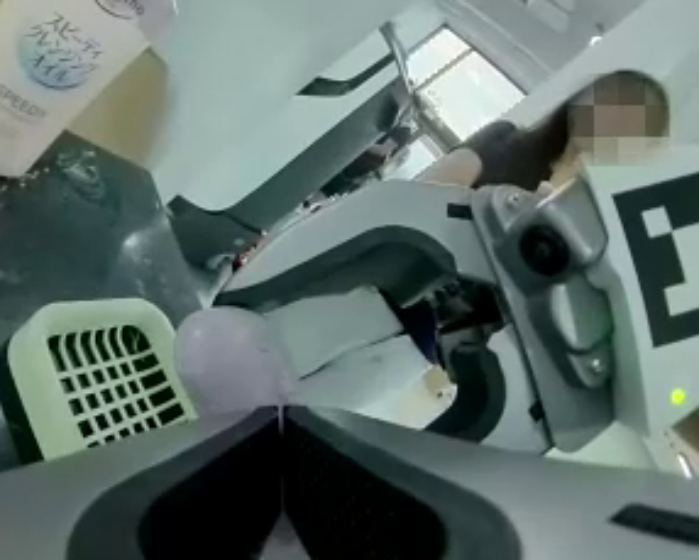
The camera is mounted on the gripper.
the dish @ (98,380) distance from lens	0.14 m
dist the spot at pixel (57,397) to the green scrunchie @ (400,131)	not in frame
depth of the spot at pixel (460,128)	6.01 m
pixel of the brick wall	not in the image
deeper of the soap @ (228,353) and the spot at pixel (306,106)	the spot at pixel (306,106)
shallower of the spot at pixel (389,272) and the spot at pixel (485,394)	the spot at pixel (485,394)
